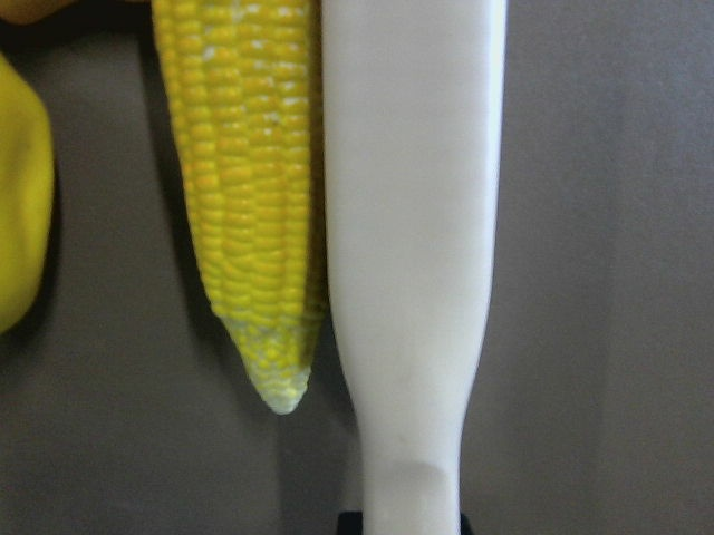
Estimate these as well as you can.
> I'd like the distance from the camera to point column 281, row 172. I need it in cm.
12.6 cm
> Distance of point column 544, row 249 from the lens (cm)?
18.7 cm
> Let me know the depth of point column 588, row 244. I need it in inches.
7.4 in
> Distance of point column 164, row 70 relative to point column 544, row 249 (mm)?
137 mm
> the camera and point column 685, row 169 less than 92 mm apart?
Nope
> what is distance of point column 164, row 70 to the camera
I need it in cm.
12.5 cm
